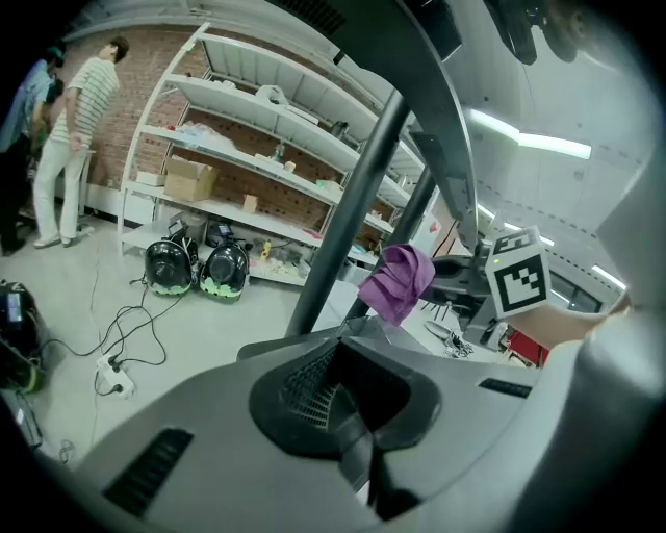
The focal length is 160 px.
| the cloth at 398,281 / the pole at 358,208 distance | 4.8 inches. |
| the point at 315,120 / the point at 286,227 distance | 35.6 inches. |
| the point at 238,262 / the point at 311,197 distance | 47.8 inches. |
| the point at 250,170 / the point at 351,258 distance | 60.6 inches. |
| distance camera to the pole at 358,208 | 9.2 inches. |
